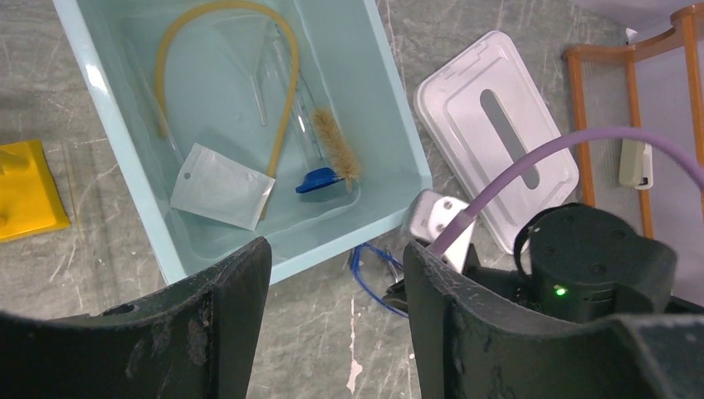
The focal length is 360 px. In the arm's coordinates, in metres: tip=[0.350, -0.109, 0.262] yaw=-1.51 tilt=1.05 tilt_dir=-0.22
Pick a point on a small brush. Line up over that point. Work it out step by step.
Small brush: pixel (343, 157)
Going straight down, the gripper lands at: (239, 239)
Offset right in the image: about 0.088 m
Offset up in the image: about 0.084 m
Image right, in the arm's axes = (cos(yaw), sin(yaw)) = (cos(-1.51), sin(-1.51)) = (0.061, -0.998)
Image up, in the arm's axes = (-sin(yaw), cos(yaw)) = (0.998, 0.061)
Move = offset right * image right + offset up * image up = 0.088 * (0.061, -0.998) + 0.084 * (0.998, 0.061) = (0.089, -0.083) m
New position = tip + move = (0.350, -0.109) + (0.089, -0.083) = (0.439, -0.192) m
Distance to move = sqrt(0.089^2 + (-0.083)^2) = 0.122 m
Already lined up (within 0.02 m)? 0.122 >= 0.02, so no
